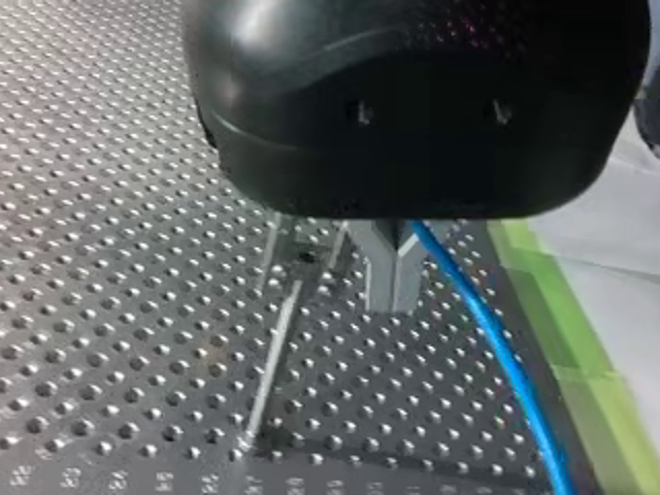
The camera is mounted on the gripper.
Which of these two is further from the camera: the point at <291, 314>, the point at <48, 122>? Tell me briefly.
Farther: the point at <48, 122>
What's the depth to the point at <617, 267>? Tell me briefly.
The depth is 51.8 cm.
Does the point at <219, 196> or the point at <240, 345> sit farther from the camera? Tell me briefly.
The point at <219, 196> is more distant.
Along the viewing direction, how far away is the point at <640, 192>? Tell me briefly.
About 67.2 cm.
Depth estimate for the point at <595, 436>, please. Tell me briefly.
It's 36.8 cm away.
